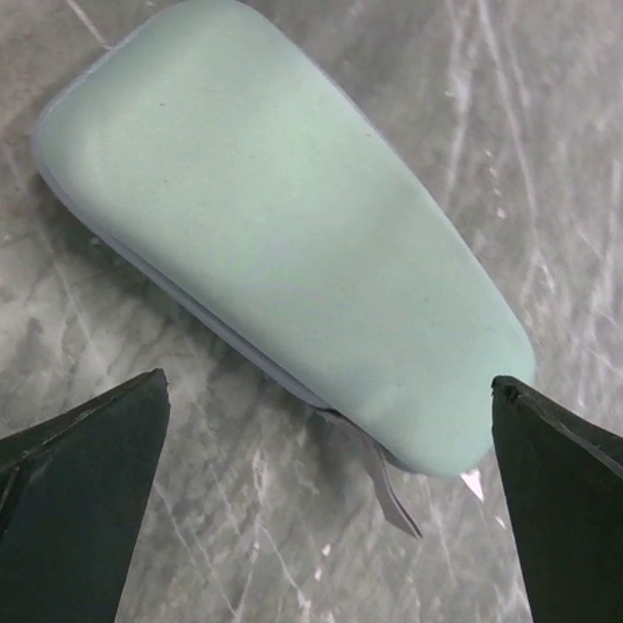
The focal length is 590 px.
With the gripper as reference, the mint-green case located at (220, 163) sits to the left.
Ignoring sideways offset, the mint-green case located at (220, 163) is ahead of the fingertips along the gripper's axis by 3.7cm.
